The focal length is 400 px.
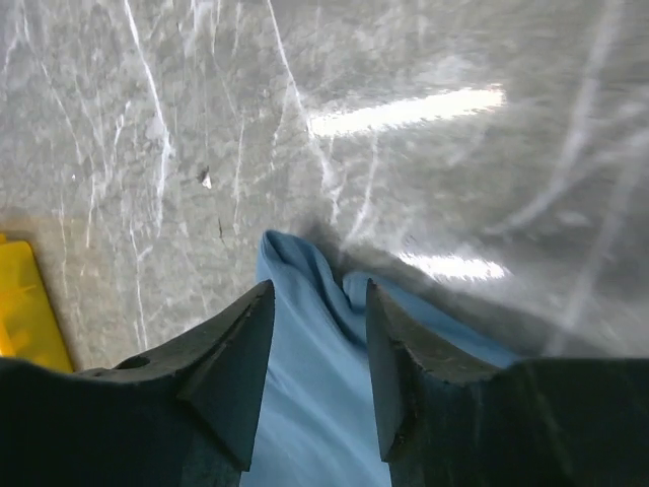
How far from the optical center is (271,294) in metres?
0.143

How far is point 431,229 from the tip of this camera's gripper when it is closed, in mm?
64

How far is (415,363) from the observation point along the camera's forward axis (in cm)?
7.4

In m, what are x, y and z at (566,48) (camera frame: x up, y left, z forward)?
(0.066, -0.080, 0.134)

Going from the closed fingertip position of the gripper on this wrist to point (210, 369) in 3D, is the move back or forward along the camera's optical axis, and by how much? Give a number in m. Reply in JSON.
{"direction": "back", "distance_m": 0.073}

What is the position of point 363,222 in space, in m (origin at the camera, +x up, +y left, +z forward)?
(0.009, -0.015, 0.199)

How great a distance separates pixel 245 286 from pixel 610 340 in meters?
0.199

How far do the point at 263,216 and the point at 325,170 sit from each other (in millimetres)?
54

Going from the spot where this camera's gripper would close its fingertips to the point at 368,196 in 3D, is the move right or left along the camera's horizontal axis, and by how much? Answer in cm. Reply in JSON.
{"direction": "right", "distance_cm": 2.3}

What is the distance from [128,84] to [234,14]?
0.110 metres

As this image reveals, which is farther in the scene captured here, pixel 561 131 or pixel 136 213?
pixel 136 213

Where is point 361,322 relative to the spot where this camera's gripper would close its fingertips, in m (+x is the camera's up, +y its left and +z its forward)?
(-0.023, -0.020, 0.054)

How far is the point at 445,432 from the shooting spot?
0.054 meters

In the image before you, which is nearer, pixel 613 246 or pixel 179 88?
pixel 613 246

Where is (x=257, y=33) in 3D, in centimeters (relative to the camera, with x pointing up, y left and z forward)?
(10.5, 3.8, 20.1)

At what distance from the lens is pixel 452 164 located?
167mm

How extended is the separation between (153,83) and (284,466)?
0.262m

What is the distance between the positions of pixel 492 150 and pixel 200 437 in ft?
0.463

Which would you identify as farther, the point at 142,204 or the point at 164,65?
the point at 142,204

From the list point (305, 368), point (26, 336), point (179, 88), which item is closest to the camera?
point (305, 368)

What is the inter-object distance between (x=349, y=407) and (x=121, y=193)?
0.239 m

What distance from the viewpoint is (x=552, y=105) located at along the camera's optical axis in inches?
5.57

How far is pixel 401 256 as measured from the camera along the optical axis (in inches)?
7.60

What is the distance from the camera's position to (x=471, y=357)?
7.9 cm

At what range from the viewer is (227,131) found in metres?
0.231

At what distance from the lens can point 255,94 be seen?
8.37 inches

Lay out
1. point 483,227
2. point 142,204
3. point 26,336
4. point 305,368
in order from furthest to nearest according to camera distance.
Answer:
1. point 26,336
2. point 142,204
3. point 305,368
4. point 483,227
